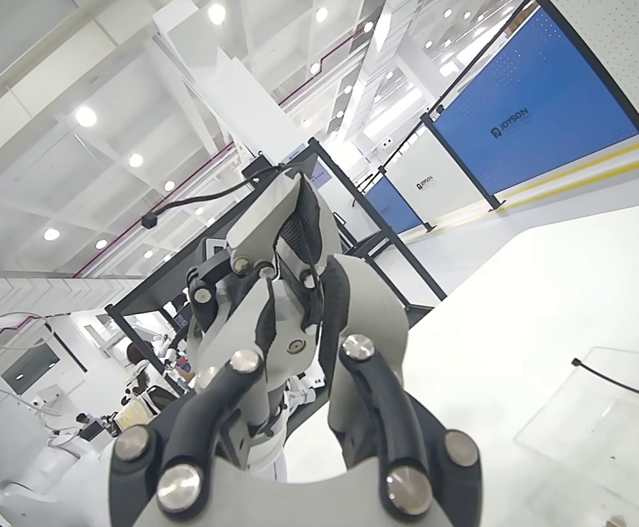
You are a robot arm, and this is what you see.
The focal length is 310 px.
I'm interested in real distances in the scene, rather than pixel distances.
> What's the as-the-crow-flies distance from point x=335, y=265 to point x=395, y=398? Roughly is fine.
Estimated: 0.05 m.
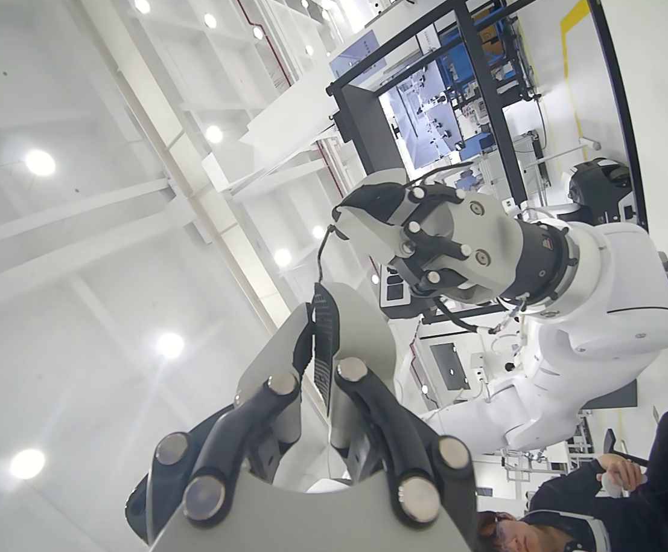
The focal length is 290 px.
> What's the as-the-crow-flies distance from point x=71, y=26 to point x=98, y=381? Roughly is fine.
Estimated: 3.44 m.
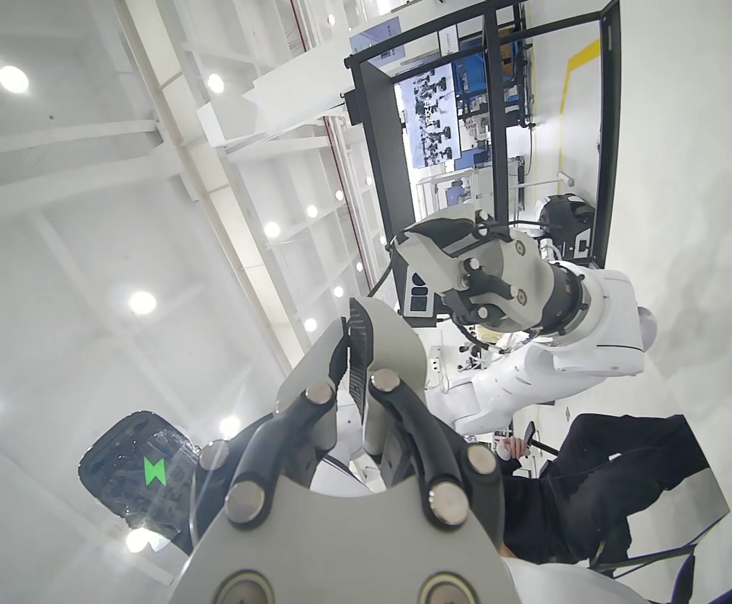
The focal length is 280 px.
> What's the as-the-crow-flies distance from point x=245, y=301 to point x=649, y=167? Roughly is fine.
Estimated: 3.47 m.
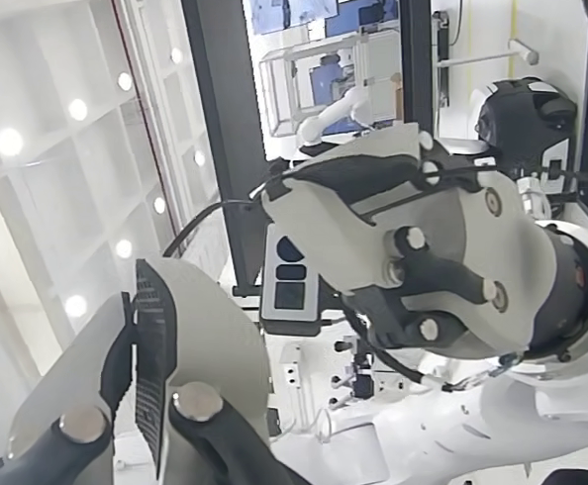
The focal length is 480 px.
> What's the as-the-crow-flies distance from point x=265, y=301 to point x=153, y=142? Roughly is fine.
Estimated: 4.50 m.
